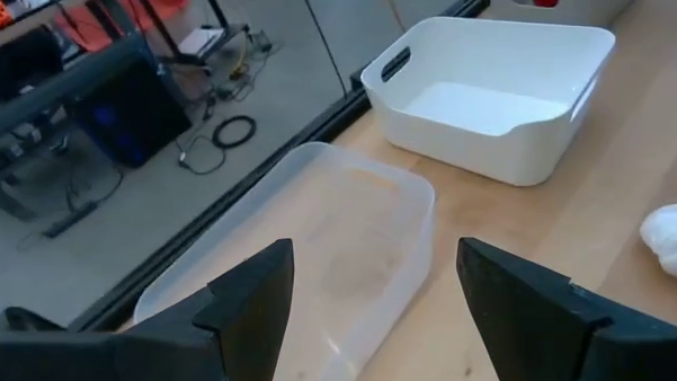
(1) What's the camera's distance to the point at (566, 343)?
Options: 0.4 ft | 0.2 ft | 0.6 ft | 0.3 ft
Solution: 0.2 ft
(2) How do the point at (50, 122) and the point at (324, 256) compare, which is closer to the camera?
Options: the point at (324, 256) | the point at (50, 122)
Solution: the point at (324, 256)
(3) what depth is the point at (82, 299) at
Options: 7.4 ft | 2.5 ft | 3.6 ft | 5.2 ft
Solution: 5.2 ft
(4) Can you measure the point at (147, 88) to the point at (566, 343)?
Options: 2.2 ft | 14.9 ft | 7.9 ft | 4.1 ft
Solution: 7.9 ft
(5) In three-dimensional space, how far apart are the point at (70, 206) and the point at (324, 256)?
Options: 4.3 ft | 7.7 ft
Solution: 7.7 ft
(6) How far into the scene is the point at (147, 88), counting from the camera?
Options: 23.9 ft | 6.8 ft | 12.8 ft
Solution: 6.8 ft
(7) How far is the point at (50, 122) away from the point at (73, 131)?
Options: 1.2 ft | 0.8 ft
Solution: 0.8 ft
